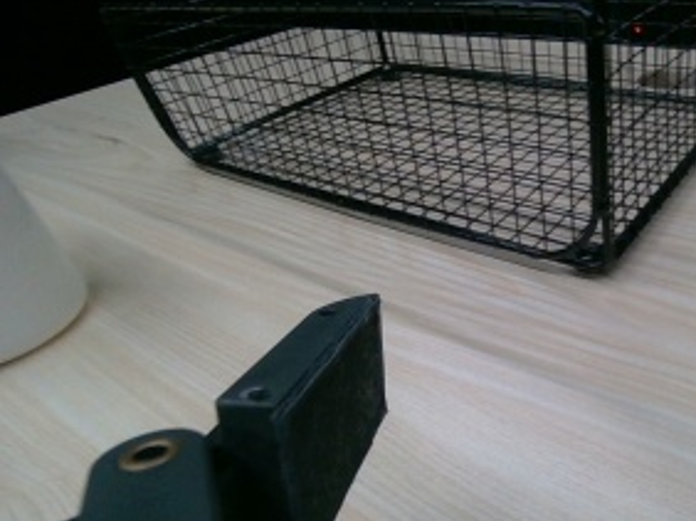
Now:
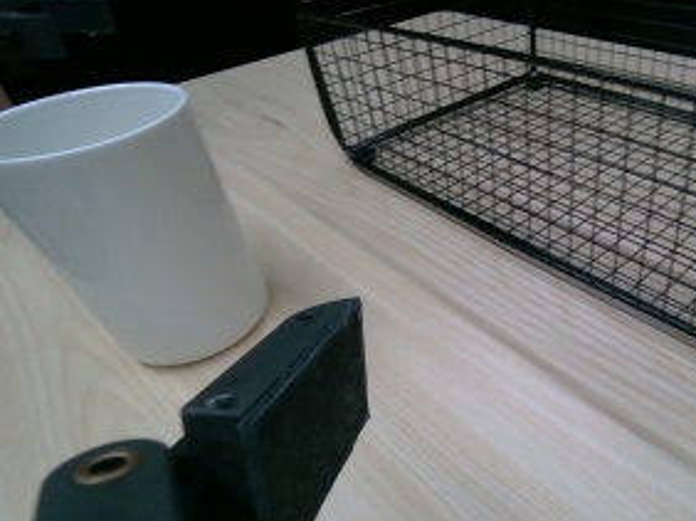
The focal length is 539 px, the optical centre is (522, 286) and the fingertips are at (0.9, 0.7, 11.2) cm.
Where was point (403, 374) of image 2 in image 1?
[237, 336]
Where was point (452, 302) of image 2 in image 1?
[294, 268]
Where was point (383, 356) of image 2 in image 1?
[219, 325]
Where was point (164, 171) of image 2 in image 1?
out of view
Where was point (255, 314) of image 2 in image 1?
[72, 312]
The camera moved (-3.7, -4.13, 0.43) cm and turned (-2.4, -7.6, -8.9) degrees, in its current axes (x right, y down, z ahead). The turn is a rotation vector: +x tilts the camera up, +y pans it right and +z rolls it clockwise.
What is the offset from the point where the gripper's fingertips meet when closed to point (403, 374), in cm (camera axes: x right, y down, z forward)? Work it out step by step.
In image 1: (237, 336)
Lens distortion: small
Corrected for the turn = (237, 336) rotated by (2.4, 7.6, 8.9) degrees = (321, 274)
Shift in y = 274 − 374 = -100 px
Pixels from centre = 274 − 286 = -12 px
Depth = (focal length × move down − pixels from centre × move ahead) / shift = (539 × (-4.13) − (-12) × 0.43) / (-100) = (-2226.07 − (-5.16)) / (-100) = -2220.91 / (-100) = 22.2 cm
Right of the camera = (x − centre x) × depth / focal length = (403 − 522) × 22.2 / 539 = -4.9 cm
Down from the camera = (y − centre y) × depth / focal length = (374 − 286) × 22.2 / 539 = 3.6 cm
From the fingertips = (right, down, depth) − fingertips = (-4.9, 3.6, 22.2) − (0.9, 0.7, 11.2) = (-5.8, 2.9, 11.0) cm
Between the fingers? no
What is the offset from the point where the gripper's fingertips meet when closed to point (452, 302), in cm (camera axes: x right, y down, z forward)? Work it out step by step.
In image 1: (294, 268)
Lens distortion: small
Corrected for the turn = (294, 268) rotated by (2.4, 7.6, 8.9) degrees = (380, 218)
Shift in y = 218 − 302 = -84 px
Pixels from centre = 218 − 286 = -68 px
Depth = (focal length × move down − pixels from centre × move ahead) / shift = (539 × (-4.13) − (-68) × 0.43) / (-84) = (-2226.07 − (-29.24)) / (-84) = -2196.83 / (-84) = 26.2 cm
Right of the camera = (x − centre x) × depth / focal length = (452 − 522) × 26.2 / 539 = -3.4 cm
Down from the camera = (y − centre y) × depth / focal length = (302 − 286) × 26.2 / 539 = 0.8 cm
From the fingertips = (right, down, depth) − fingertips = (-3.4, 0.8, 26.2) − (0.9, 0.7, 11.2) = (-4.3, 0.1, 15.0) cm
Between the fingers? no
